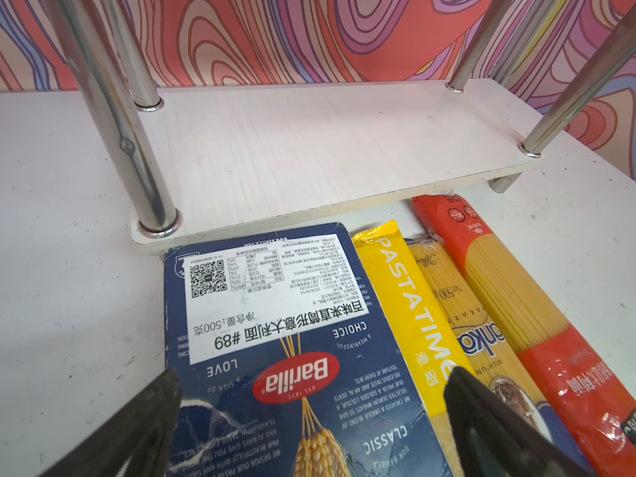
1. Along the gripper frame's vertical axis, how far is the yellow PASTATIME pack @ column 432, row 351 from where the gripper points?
It's 3.4 inches down.
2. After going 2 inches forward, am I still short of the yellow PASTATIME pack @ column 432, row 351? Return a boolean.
true
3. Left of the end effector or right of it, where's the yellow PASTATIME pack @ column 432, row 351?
From what I can see, right.
